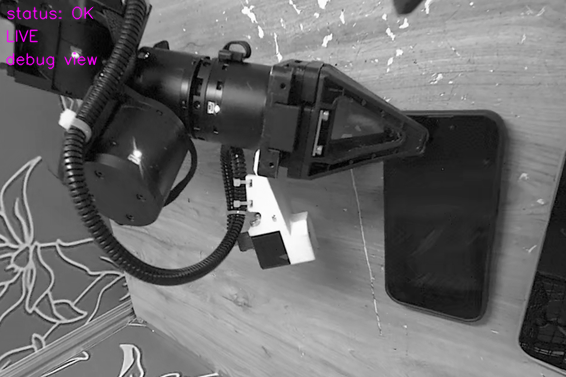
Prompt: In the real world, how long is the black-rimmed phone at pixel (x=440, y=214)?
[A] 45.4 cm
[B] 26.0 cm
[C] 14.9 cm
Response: [C]

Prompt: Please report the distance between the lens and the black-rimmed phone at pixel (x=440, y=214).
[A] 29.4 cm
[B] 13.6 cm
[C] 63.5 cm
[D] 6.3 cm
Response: [A]

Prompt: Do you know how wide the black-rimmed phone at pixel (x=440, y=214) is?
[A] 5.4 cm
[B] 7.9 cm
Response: [B]

